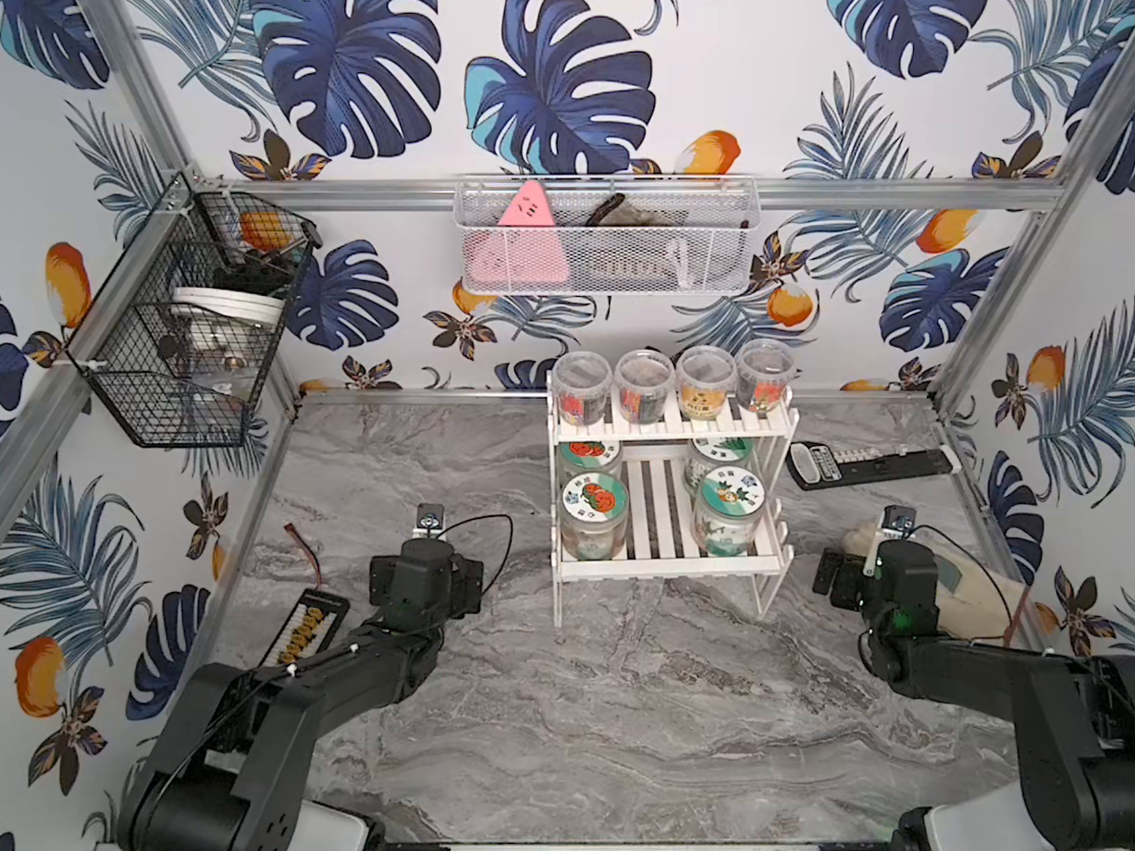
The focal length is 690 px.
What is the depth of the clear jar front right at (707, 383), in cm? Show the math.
Edge pixels: (707, 345), (707, 421)
Real span ≈ 9.0 cm
Span in the image = 421 - 345 = 76 px
Distance = focal length * real span / span in the image = 690 * 9.0 / 76 = 81.7 cm
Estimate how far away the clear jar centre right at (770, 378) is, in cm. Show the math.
Edge pixels: (770, 338), (770, 418)
Real span ≈ 9.5 cm
Span in the image = 418 - 338 = 80 px
Distance = focal length * real span / span in the image = 690 * 9.5 / 80 = 81.9 cm
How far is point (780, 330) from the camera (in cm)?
117.3
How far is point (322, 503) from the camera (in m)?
1.102
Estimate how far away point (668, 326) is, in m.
1.169
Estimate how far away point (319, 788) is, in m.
0.827
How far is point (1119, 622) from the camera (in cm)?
86.8
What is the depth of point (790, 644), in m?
0.949
